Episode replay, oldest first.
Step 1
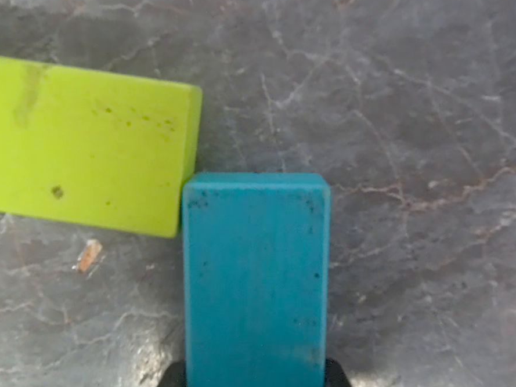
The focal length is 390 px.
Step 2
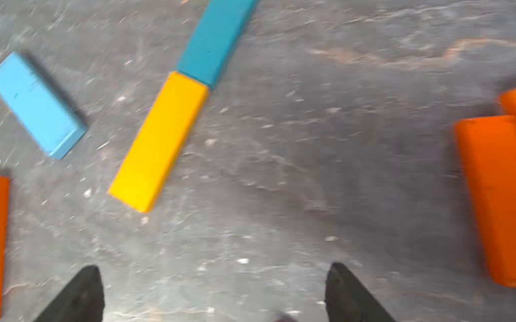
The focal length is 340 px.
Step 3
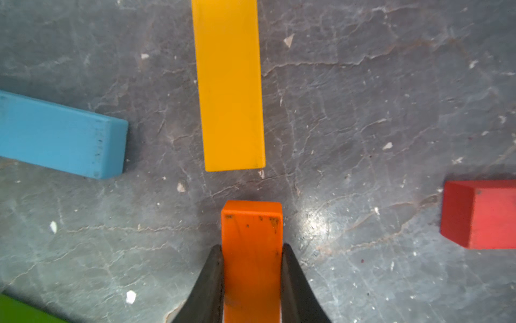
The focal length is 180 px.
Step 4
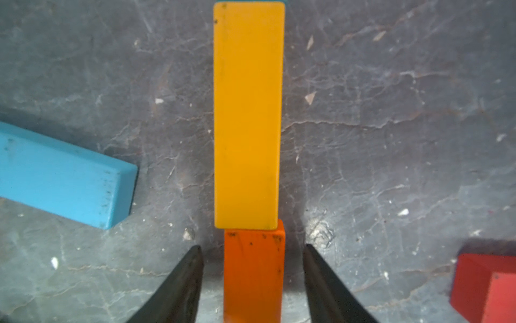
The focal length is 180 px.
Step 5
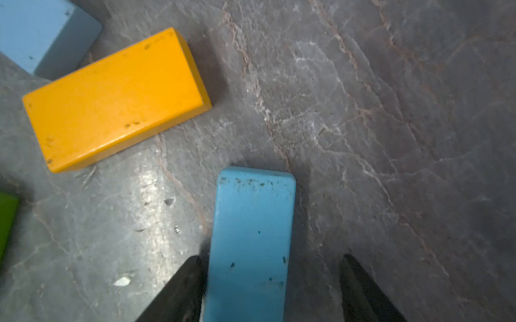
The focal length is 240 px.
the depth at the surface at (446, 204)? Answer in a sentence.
From the lens, the surface at (446, 204) is about 99 millimeters away.
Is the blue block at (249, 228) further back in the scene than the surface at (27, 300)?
nope
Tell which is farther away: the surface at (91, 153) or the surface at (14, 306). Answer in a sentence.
Between the surface at (91, 153) and the surface at (14, 306), the greater distance from the camera belongs to the surface at (14, 306).
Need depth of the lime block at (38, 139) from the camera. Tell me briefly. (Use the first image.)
The lime block at (38, 139) sits 79 millimeters from the camera.
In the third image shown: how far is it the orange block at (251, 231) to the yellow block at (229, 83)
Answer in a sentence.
Going straight from the orange block at (251, 231) to the yellow block at (229, 83) covers 65 millimeters.
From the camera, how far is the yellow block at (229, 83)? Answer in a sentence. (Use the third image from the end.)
The distance between the lens and the yellow block at (229, 83) is 85 millimeters.
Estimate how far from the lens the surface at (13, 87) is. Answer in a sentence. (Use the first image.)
From where the picture was taken, the surface at (13, 87) is about 77 millimeters away.
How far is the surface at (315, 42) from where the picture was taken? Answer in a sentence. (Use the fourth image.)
The distance from the camera to the surface at (315, 42) is 90 millimeters.
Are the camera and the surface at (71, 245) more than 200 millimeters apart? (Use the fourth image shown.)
nope
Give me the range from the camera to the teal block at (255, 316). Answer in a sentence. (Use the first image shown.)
From where the picture was taken, the teal block at (255, 316) is about 80 millimeters away.
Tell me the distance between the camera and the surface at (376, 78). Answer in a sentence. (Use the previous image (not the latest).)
Measured from the camera, the surface at (376, 78) is 91 millimeters away.
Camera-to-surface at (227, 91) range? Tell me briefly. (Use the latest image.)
The depth of the surface at (227, 91) is 101 millimeters.
